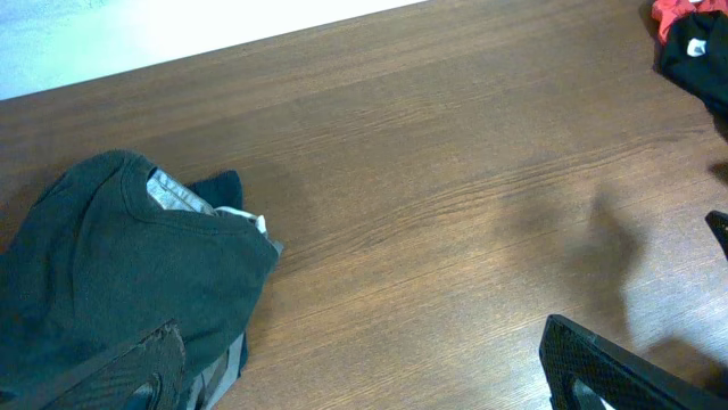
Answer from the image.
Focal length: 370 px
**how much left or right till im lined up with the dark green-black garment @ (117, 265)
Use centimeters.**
Left by 23.8 cm

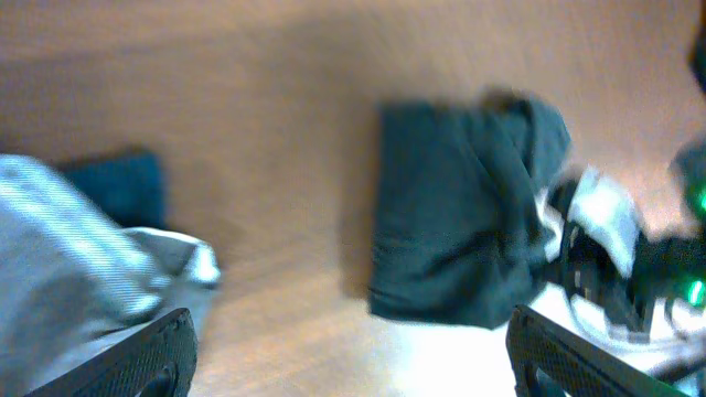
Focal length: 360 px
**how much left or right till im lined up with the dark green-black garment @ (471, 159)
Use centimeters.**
Right by 13.5 cm

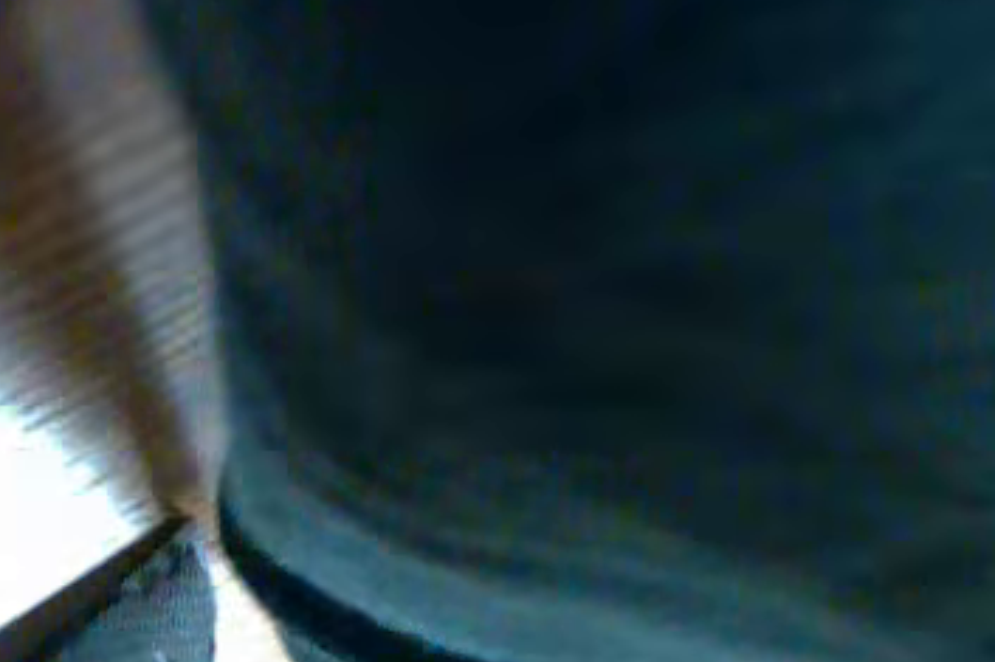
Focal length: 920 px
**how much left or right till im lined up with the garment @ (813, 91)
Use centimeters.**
Right by 2.1 cm

